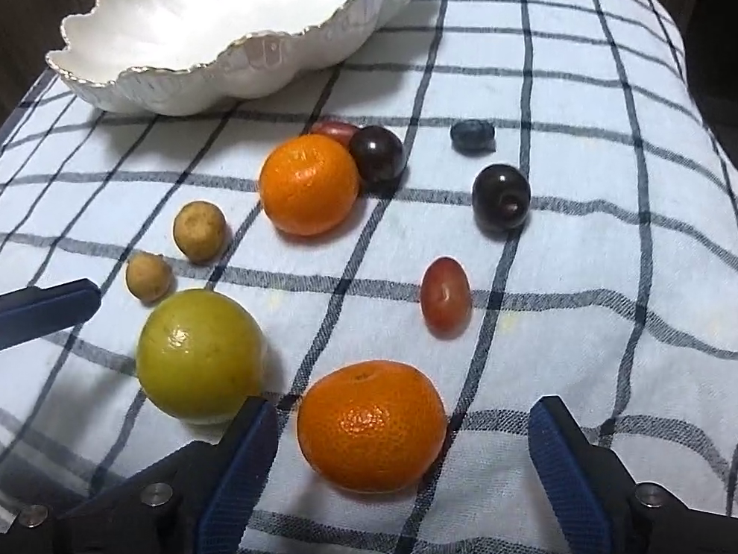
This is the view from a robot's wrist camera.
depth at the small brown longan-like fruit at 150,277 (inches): 7.1
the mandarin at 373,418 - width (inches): 1.8
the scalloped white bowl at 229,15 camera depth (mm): 323
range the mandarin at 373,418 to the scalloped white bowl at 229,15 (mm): 358
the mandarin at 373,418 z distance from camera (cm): 12.2
